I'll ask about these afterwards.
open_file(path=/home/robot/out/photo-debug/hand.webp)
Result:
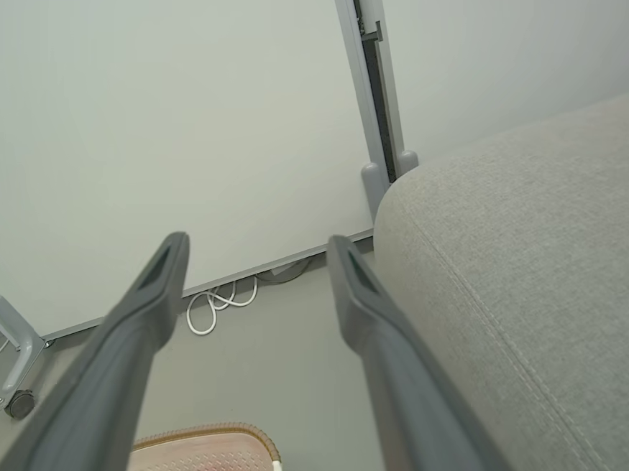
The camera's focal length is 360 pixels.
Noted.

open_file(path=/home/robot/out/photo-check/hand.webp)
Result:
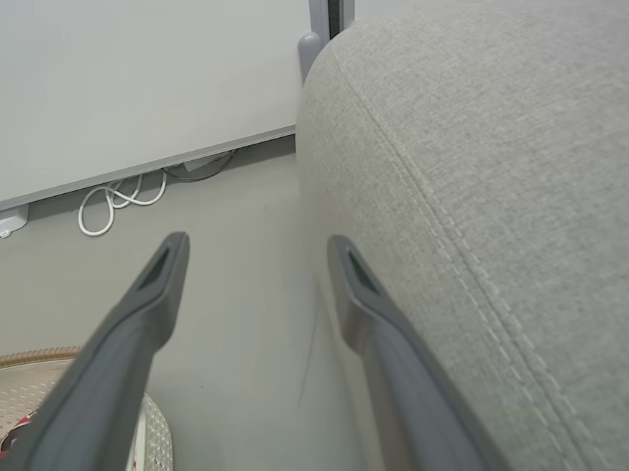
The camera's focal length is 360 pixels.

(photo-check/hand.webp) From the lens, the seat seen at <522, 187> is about 14.6 cm away.
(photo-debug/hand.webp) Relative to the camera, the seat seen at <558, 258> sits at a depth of 27.3 cm.
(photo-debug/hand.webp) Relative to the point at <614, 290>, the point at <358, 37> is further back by 39.5 cm.
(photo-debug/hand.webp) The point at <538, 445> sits 21.6 cm from the camera.
